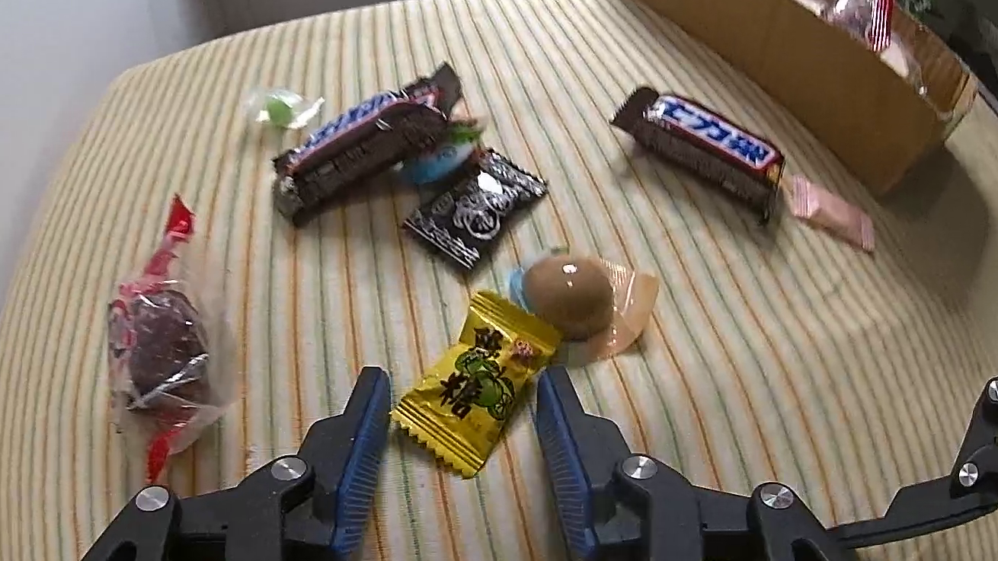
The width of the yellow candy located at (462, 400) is 2.3 cm.
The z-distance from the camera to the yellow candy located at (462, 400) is 11.7 cm.
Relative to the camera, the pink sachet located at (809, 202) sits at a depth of 16.0 cm.
